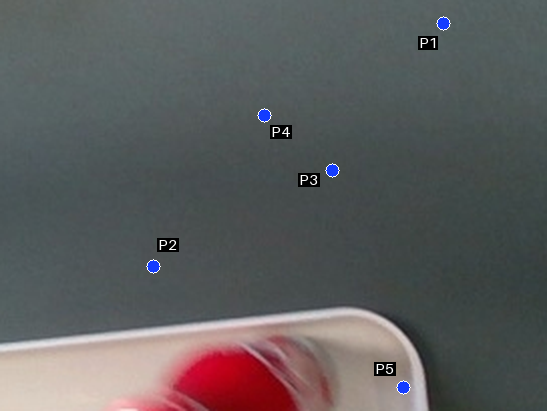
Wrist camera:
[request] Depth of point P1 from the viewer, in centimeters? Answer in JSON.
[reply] {"estimate_cm": 38.4}
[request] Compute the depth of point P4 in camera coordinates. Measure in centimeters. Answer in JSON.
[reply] {"estimate_cm": 39.2}
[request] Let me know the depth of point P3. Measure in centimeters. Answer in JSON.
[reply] {"estimate_cm": 38.2}
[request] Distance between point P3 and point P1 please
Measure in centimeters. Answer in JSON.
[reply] {"estimate_cm": 8.7}
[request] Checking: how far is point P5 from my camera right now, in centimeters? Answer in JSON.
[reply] {"estimate_cm": 36.1}
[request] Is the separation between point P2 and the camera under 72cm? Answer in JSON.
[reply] {"estimate": true}
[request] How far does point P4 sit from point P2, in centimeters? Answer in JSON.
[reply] {"estimate_cm": 9.4}
